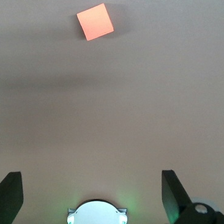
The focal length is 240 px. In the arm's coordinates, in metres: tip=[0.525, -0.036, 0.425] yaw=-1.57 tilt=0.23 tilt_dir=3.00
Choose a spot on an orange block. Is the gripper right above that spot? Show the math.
Orange block: at (95, 21)
Spot straight below the gripper: (107, 51)
Error right in the image ~ -0.024 m
Error up in the image ~ 0.073 m
Image right, in the arm's axes = (cos(yaw), sin(yaw)) = (cos(-1.57), sin(-1.57)) = (0.001, -1.000)
Image up, in the arm's axes = (-sin(yaw), cos(yaw)) = (1.000, 0.001)
Move = error right * image right + error up * image up = -0.024 * (0.001, -1.000) + 0.073 * (1.000, 0.001) = (0.073, 0.024) m
New position = tip + move = (0.525, -0.036) + (0.073, 0.024) = (0.598, -0.012) m
Distance to move = sqrt(0.073**2 + 0.024**2) = 0.077 m
Lined up (within 0.02 m)? 0.077 >= 0.02, so no
